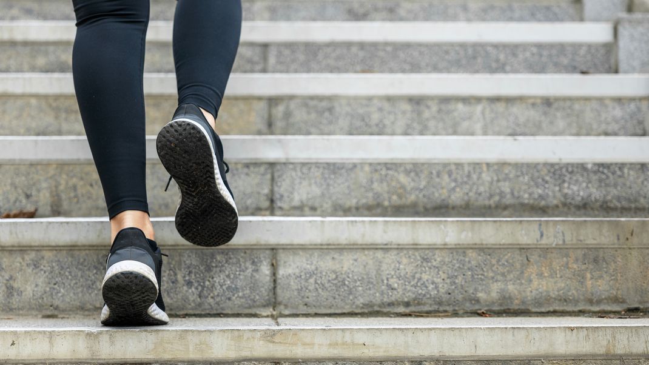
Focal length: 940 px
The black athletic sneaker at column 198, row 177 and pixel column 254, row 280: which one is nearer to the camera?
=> The black athletic sneaker at column 198, row 177.
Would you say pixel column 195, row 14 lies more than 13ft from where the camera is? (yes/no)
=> No.
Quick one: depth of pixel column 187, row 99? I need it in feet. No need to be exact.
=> About 5ft.
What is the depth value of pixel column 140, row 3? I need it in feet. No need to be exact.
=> About 5ft.
